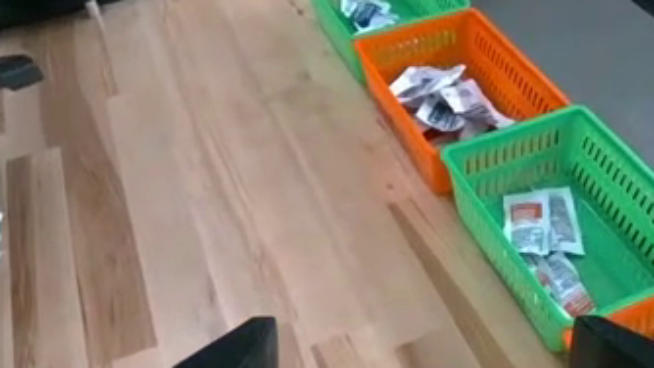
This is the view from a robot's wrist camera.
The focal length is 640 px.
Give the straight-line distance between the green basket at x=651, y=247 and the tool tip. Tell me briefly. Distance is 0.339m.
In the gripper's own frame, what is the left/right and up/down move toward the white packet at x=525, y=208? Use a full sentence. It's 0.094m to the right and 0.085m down in the gripper's frame.
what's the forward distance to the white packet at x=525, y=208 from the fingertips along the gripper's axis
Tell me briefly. 0.324m from the fingertips.
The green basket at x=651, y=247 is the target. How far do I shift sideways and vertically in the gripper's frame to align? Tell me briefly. Shift 0.165m to the right and 0.097m down.
